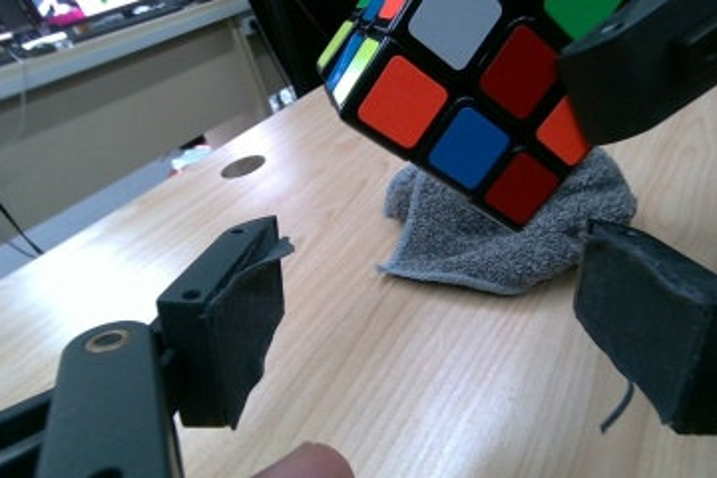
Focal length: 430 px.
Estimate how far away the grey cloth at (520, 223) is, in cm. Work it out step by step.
Actual span ≈ 12.8 cm
Endpoints: (402, 235), (634, 213)
Span in the image = √((634 − 402)² + (235 − 213)²) = 233 px
Distance = focal length × actual span / span in the image = 430 × 12.8 / 233 = 23.6 cm
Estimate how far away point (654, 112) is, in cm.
9.0
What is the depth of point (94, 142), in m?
1.389
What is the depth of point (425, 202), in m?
0.257
